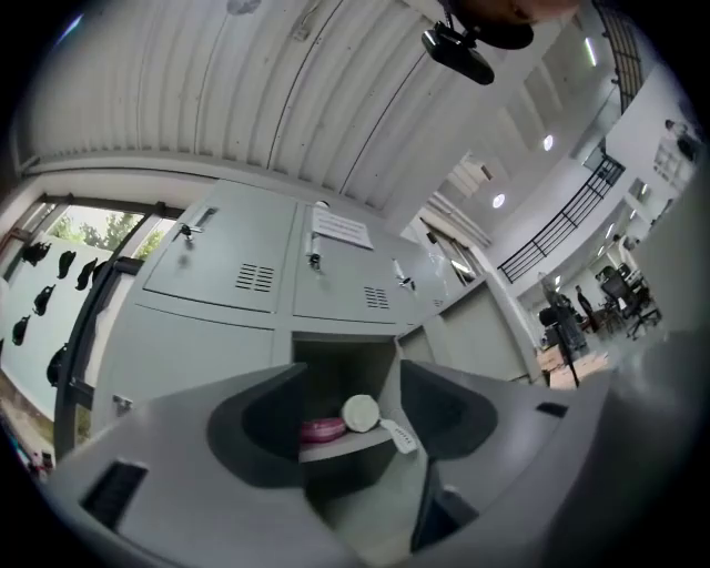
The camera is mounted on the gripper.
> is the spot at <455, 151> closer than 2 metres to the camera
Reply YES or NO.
YES
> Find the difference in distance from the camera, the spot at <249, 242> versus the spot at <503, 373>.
0.173 metres
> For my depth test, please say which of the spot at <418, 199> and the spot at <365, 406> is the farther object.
The spot at <418, 199>
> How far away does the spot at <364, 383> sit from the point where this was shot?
0.481 metres
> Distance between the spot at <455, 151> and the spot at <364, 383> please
1.750 metres
